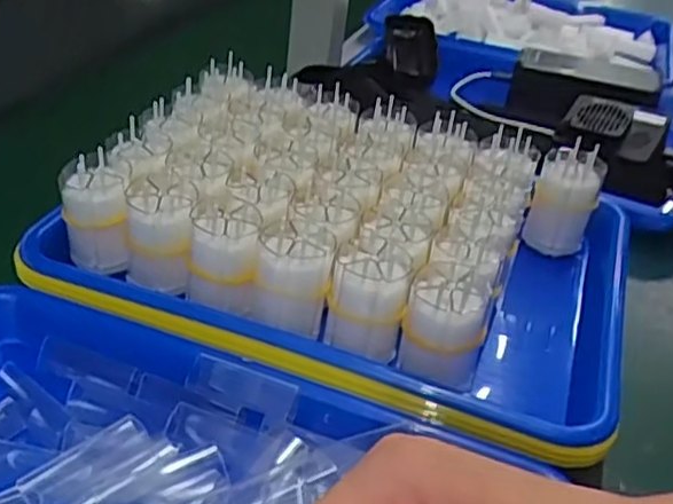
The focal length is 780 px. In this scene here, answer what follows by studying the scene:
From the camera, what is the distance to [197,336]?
1.306 ft

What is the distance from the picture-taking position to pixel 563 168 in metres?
0.50

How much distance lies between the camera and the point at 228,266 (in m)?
0.40

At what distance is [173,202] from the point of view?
420 mm

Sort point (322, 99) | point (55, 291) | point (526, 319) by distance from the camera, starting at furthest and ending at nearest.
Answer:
point (322, 99) → point (526, 319) → point (55, 291)

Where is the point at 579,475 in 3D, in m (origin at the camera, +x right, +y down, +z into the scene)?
(0.113, 0.104, 0.365)

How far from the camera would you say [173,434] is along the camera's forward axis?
377 millimetres

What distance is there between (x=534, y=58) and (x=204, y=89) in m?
0.38

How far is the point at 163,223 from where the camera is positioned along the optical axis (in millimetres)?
412

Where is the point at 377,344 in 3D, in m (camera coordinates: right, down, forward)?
(0.022, 0.050, 0.423)

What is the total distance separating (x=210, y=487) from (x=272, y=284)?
10.9cm

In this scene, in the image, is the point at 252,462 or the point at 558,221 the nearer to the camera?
the point at 252,462

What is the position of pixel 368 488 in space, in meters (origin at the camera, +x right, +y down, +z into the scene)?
(0.009, 0.065, 0.213)

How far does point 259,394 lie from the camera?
37.4 cm

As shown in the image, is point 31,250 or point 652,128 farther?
point 652,128

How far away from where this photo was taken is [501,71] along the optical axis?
78.5cm

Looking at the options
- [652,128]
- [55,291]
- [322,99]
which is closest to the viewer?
[55,291]

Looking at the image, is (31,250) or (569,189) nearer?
(31,250)

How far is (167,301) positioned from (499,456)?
0.593 ft

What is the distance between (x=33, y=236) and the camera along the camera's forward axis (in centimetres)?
43.6

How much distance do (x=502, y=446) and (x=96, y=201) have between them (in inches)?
9.67

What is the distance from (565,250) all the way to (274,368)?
237mm

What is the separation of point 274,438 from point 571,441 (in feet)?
0.45
